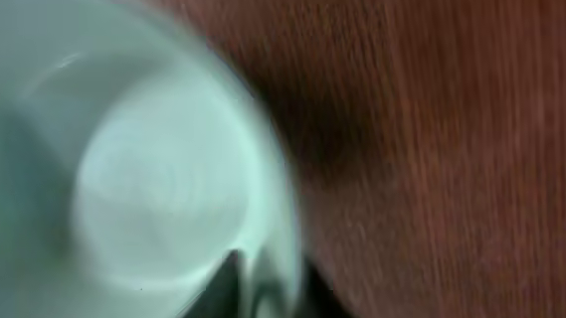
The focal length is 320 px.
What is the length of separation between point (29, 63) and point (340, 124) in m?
0.108

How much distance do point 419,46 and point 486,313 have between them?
10.5 cm

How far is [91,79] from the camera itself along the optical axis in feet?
0.351

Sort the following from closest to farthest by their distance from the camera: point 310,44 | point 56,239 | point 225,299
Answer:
point 225,299 < point 310,44 < point 56,239

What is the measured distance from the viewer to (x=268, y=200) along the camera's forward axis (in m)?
0.117

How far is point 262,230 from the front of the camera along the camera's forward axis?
117mm

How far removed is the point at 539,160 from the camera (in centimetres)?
10.9

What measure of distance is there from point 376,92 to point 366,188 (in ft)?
0.109

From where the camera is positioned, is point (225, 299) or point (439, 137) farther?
point (439, 137)

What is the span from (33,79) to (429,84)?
0.133 meters

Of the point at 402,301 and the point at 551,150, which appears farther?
the point at 402,301

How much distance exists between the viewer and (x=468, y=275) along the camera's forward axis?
0.404 ft

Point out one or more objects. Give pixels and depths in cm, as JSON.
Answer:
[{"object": "bowl", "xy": [150, 180], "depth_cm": 11.6}]

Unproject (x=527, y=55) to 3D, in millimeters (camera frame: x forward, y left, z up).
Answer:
(99, -74, 32)

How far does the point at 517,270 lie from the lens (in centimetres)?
12.1

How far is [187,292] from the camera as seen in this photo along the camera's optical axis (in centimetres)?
12.3

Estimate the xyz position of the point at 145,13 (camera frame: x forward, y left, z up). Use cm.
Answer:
(10.0, 4.4, 4.7)

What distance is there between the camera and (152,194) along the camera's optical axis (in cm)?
11.7
